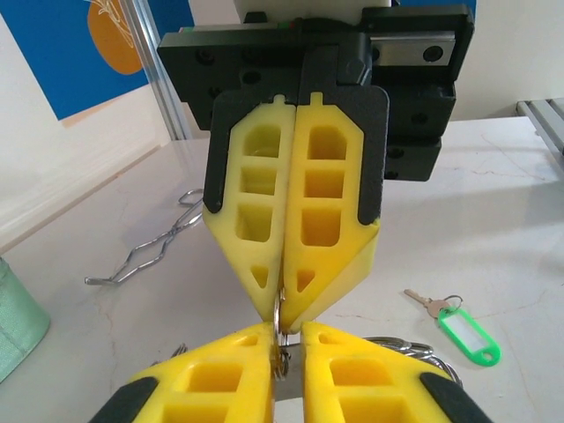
how much do we shift the wrist sideways to center the fingers on the green tag at (463, 330)
Answer in a sentence.

The TCP must translate sideways to align with the green tag at (463, 330), by 12.8 centimeters right.

Forward distance along the tool axis, fingertips to the green tag at (463, 330)? Answer in a sentence.

The axial distance from the jaws to the green tag at (463, 330) is 11.8 centimeters.

